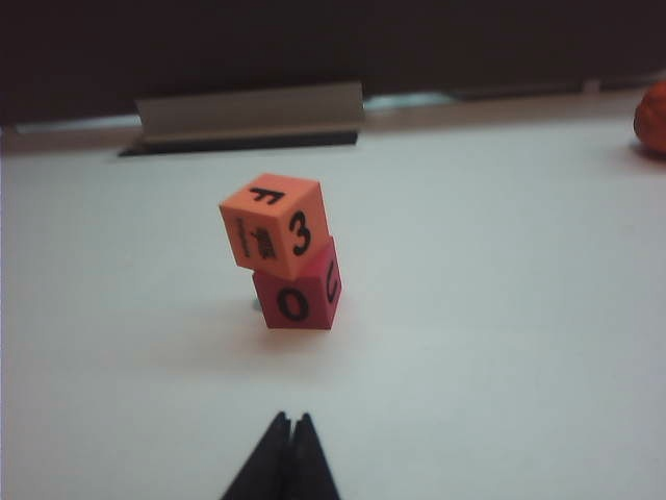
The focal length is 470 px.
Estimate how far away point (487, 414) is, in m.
0.276
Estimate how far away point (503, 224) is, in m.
0.433
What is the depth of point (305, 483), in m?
0.079
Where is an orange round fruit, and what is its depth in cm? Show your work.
Position in the image: (650, 111)
Endpoints: (649, 88), (649, 148)
Size in pixels = 148 - 88 = 60 px
Real size ≈ 6.2 cm
Depth = focal length · real size / size in pixels = 470 · 6.2 / 60 = 48.6 cm
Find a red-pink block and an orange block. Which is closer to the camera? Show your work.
Red-pink block: pixel (304, 302), depth ≈ 33.8 cm
Orange block: pixel (274, 218), depth ≈ 29.6 cm
Comparison: 29.6 < 33.8
Closer: orange block
